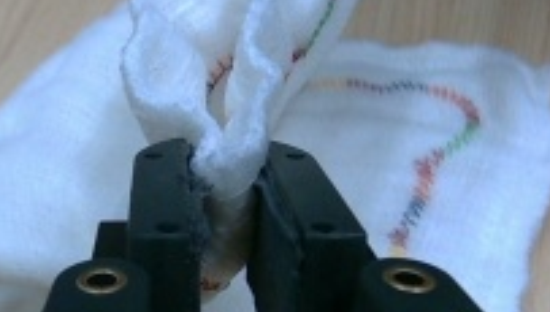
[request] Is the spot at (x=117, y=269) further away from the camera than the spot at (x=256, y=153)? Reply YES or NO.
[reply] NO
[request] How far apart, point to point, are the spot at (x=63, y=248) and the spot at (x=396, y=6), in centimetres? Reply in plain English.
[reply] The spot at (x=396, y=6) lies at a distance from the spot at (x=63, y=248) of about 16.7 cm.
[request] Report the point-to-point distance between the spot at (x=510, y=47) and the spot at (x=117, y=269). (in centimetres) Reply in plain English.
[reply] The straight-line distance between the spot at (x=510, y=47) and the spot at (x=117, y=269) is 20.0 cm.
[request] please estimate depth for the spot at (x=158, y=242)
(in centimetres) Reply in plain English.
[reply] The spot at (x=158, y=242) lies at roughly 7.0 cm from the camera.
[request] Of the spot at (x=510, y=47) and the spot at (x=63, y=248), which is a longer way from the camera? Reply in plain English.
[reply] Between the spot at (x=63, y=248) and the spot at (x=510, y=47), the one that lies farther from the camera is the spot at (x=510, y=47).
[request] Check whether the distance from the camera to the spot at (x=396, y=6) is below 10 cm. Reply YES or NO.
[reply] NO
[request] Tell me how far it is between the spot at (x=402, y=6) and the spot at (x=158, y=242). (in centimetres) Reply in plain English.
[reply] The spot at (x=402, y=6) and the spot at (x=158, y=242) are 19.8 cm apart.
